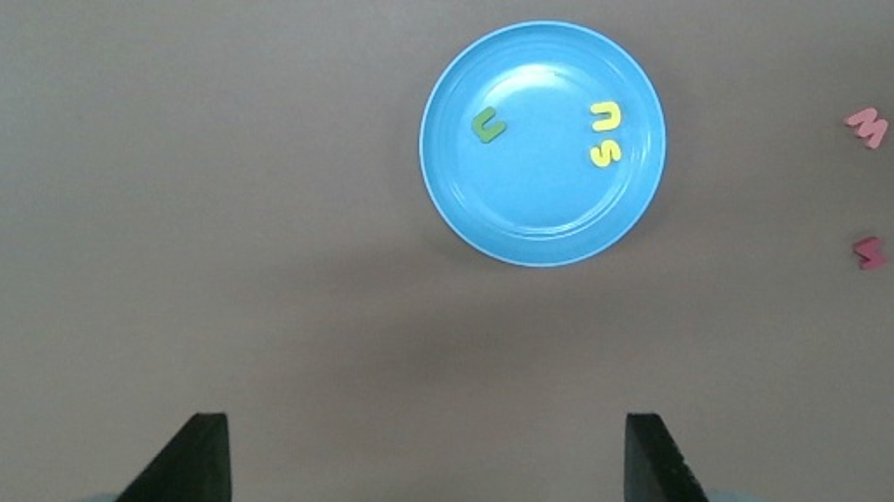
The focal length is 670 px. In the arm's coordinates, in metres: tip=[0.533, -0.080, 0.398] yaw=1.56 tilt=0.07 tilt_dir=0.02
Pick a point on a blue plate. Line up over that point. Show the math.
Blue plate: at (544, 123)
Going straight down, the gripper lands at: (458, 174)
Offset right in the picture ≈ 0.073 m
Offset up in the picture ≈ 0.040 m
Picture right, in the arm's axes = (cos(yaw), sin(yaw)) = (cos(1.56), sin(1.56)) = (0.011, 1.000)
Picture up, in the arm's axes = (-sin(yaw), cos(yaw)) = (-1.000, 0.011)
Move = offset right * picture right + offset up * picture up = 0.073 * (0.011, 1.000) + 0.040 * (-1.000, 0.011) = (-0.039, 0.073) m
Target = tip + move = (0.533, -0.080) + (-0.039, 0.073) = (0.494, -0.007) m
Distance to move = sqrt((-0.039)^2 + 0.073^2) = 0.083 m
Already lined up (within 0.02 m)? 0.083 >= 0.02, so no
